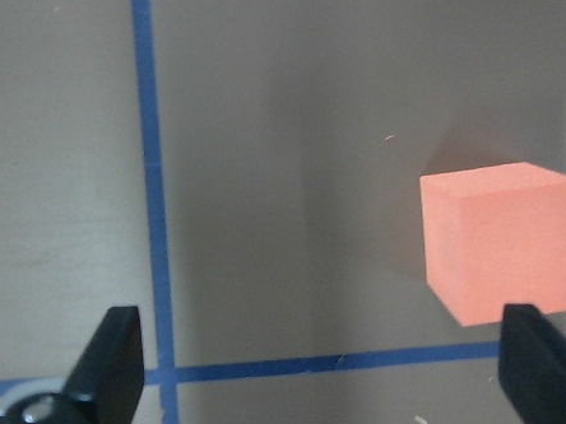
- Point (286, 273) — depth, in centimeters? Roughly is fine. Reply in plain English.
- Seen from the camera, point (286, 273) lies at a depth of 34cm.
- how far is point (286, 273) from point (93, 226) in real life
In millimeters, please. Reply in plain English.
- The distance of point (93, 226) from point (286, 273) is about 110mm.
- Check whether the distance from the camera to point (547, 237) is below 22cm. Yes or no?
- no
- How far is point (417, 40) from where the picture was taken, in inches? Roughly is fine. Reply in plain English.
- Point (417, 40) appears at a camera distance of 12in.
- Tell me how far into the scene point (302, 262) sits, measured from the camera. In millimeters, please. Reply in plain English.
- The distance from the camera to point (302, 262) is 339mm.
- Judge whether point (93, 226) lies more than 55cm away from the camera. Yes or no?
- no
